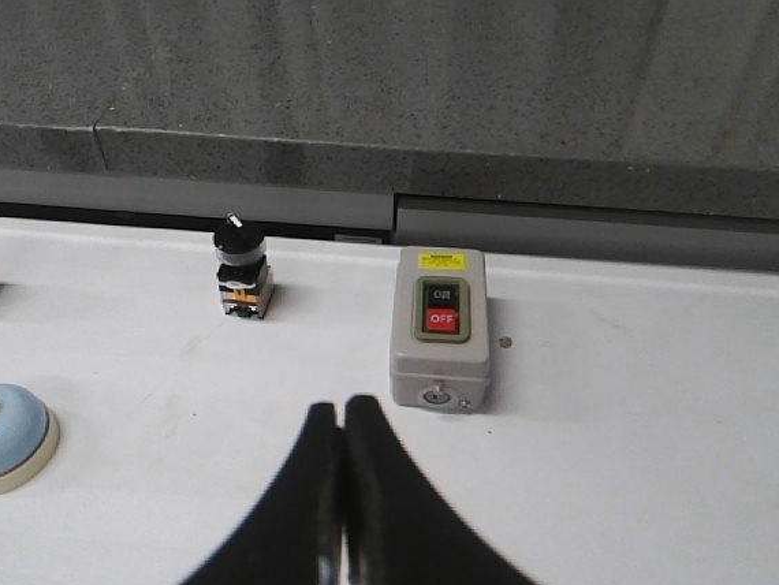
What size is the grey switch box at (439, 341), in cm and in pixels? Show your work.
Actual size ~ 10.7 cm
Edges: (439, 249), (439, 410)
Size in the image = 410 - 249 = 161 px
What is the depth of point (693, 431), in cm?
40.7
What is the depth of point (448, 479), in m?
0.388
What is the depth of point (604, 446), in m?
0.401
